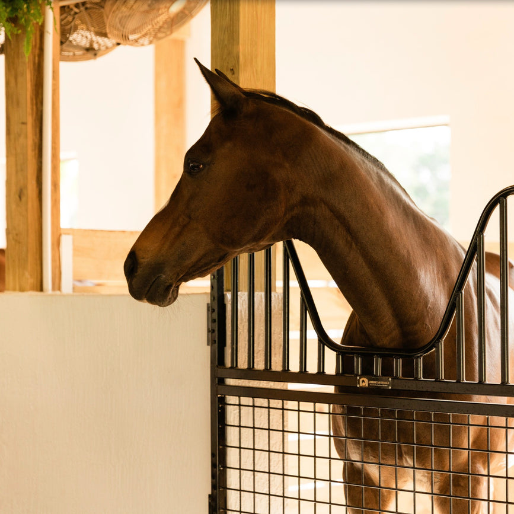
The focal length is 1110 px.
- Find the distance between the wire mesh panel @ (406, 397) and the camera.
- Approximately 133.6 in.
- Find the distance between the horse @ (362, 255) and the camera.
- Approximately 135.3 in.
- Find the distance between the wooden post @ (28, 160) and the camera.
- Approximately 189.6 in.
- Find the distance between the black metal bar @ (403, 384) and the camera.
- Approximately 132.1 in.
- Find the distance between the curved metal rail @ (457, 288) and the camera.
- Approximately 129.2 in.
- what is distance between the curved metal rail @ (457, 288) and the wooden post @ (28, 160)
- Approximately 90.8 in.
